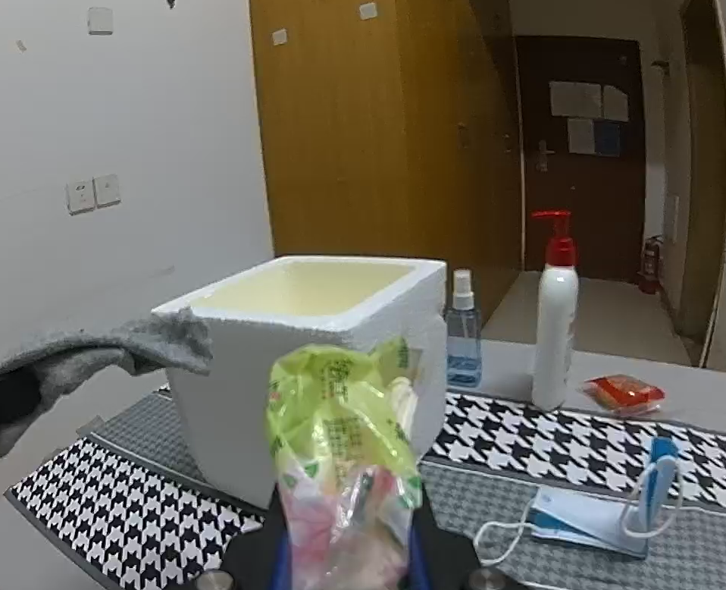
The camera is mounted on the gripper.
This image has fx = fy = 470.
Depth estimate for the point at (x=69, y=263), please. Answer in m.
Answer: roughly 1.06 metres
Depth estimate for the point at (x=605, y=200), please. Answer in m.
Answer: roughly 3.42 metres
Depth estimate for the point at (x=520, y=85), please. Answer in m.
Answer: roughly 3.47 metres
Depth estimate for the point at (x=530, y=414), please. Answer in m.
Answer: roughly 0.44 metres
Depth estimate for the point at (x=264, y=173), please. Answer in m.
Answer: roughly 1.76 metres
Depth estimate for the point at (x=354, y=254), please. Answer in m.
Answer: roughly 1.69 metres
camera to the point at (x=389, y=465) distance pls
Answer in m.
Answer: roughly 0.11 metres
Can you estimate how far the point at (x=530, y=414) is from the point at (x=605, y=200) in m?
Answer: roughly 3.61 metres
